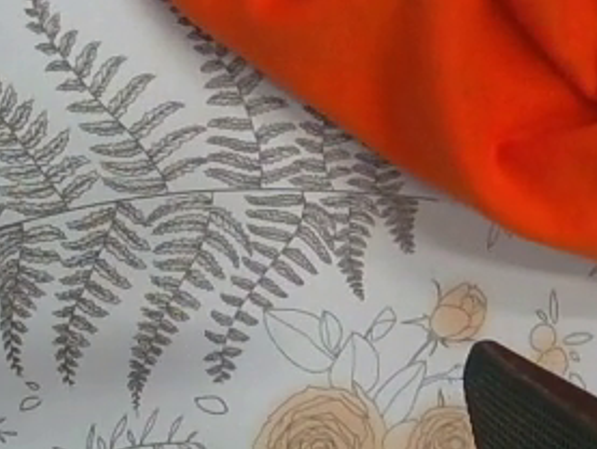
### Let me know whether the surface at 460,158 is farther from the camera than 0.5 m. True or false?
false

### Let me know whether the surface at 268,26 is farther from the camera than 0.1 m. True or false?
true

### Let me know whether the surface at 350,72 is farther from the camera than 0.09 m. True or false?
true

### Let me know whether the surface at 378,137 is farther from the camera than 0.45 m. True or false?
false

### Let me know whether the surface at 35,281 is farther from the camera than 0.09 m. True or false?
true

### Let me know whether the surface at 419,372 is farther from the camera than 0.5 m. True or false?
false

